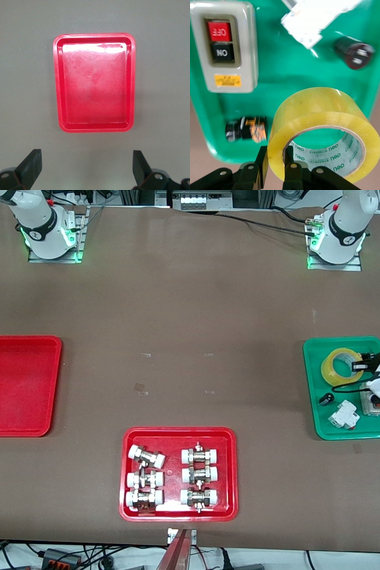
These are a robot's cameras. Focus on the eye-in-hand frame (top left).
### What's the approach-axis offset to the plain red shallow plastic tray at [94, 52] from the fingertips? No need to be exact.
39 centimetres along the approach axis.

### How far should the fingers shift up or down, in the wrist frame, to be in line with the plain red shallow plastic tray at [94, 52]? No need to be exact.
Around 17 centimetres up, I think.

